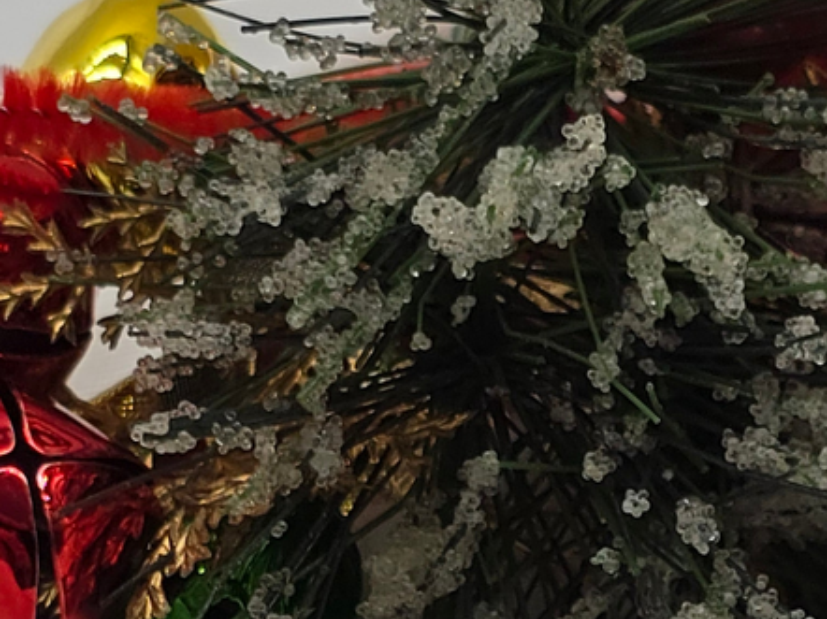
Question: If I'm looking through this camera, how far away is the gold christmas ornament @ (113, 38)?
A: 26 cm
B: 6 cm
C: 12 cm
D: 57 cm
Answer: A

